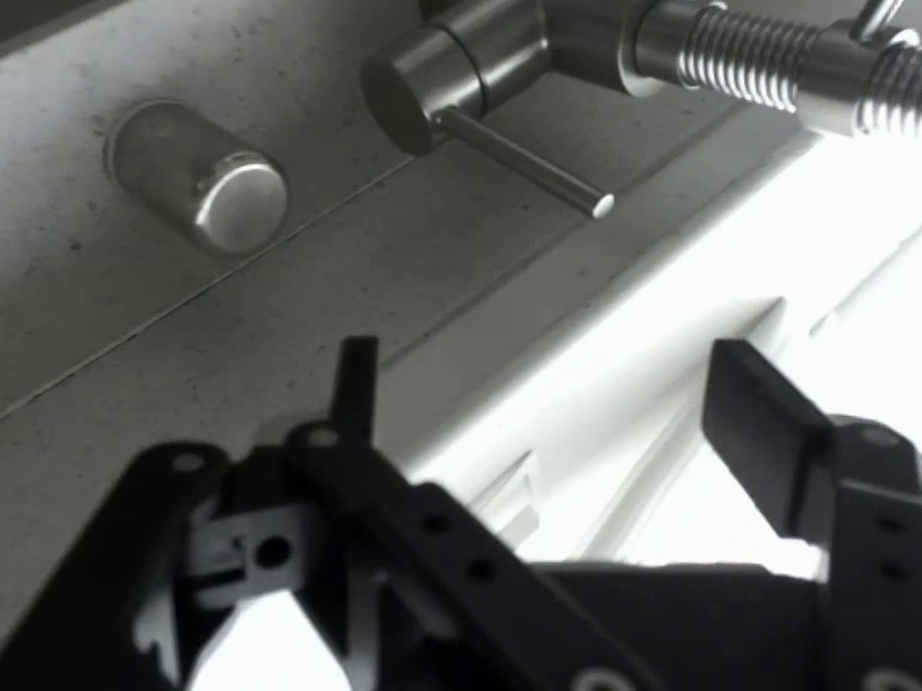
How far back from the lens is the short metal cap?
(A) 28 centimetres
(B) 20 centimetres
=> A
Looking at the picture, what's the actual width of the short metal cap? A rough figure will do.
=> 4 centimetres
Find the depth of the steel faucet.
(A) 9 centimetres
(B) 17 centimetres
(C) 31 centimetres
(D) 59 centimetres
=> C
